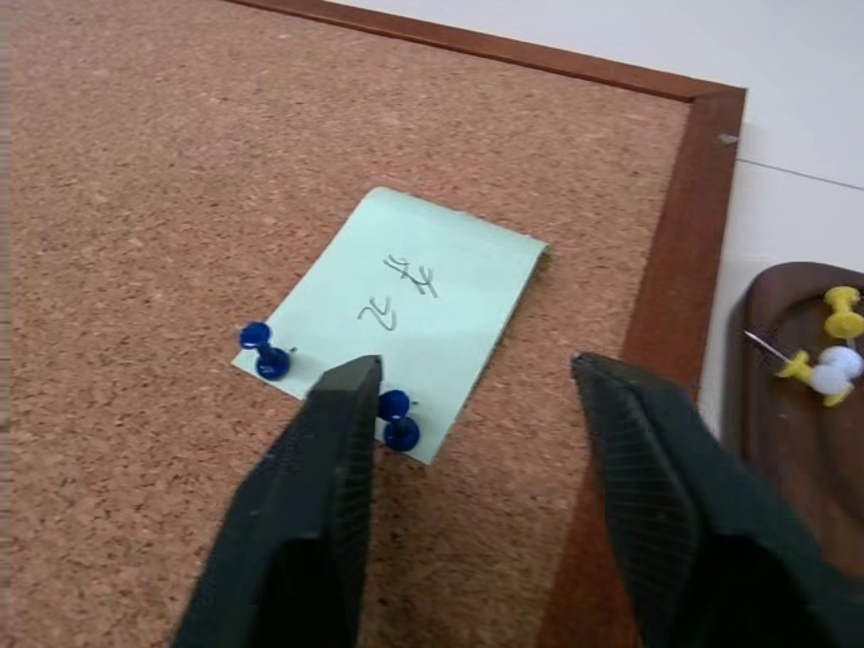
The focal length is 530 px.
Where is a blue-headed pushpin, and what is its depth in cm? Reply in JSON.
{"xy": [400, 432], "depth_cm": 10.4}
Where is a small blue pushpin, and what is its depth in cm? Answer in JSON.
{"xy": [274, 363], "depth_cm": 11.3}
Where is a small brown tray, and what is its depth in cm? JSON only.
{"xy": [802, 444], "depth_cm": 11.0}
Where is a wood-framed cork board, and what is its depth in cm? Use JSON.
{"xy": [199, 141], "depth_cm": 17.3}
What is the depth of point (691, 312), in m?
0.127
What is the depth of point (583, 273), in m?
0.138
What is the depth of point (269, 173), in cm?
16.2
